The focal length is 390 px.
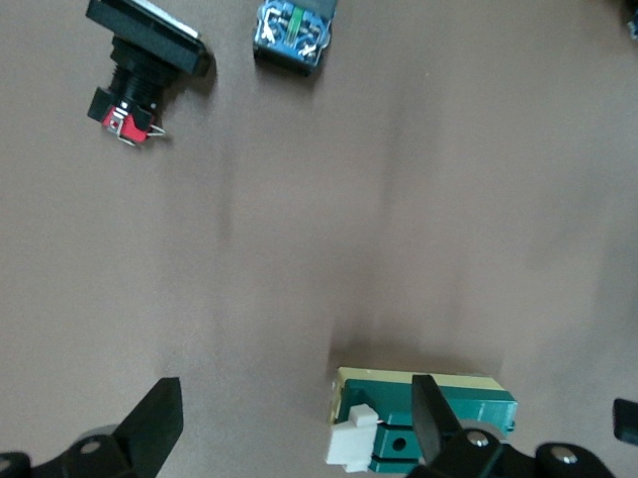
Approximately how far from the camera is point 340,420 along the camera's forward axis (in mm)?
250

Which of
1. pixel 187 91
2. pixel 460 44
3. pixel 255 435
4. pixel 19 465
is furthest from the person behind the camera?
pixel 255 435

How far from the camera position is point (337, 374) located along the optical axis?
0.262 m

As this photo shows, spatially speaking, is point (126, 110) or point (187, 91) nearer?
point (126, 110)

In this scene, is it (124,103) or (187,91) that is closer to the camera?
(124,103)

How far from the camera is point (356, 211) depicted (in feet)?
0.797

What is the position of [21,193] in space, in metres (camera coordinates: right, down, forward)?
(-0.157, -0.024, 0.207)

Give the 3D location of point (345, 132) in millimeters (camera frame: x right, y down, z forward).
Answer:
(16, -63, 232)

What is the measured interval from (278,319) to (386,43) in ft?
0.585

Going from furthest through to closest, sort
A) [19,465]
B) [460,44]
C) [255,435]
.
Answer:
[255,435] → [460,44] → [19,465]

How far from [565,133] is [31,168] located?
12.74 inches

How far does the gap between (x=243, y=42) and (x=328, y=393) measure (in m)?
0.224

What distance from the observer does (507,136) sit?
252 mm

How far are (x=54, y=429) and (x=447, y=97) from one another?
12.34 inches

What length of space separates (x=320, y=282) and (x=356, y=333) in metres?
0.045

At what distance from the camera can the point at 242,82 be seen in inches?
8.47

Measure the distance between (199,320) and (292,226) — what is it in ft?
0.264

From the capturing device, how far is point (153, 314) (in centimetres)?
23.2

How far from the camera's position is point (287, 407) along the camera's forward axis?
26.2 cm

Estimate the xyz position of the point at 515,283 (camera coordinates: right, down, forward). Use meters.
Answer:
(0.140, 0.032, 0.276)

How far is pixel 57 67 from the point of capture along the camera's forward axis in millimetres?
198

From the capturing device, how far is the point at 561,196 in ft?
0.883

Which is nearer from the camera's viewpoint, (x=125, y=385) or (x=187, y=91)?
(x=187, y=91)
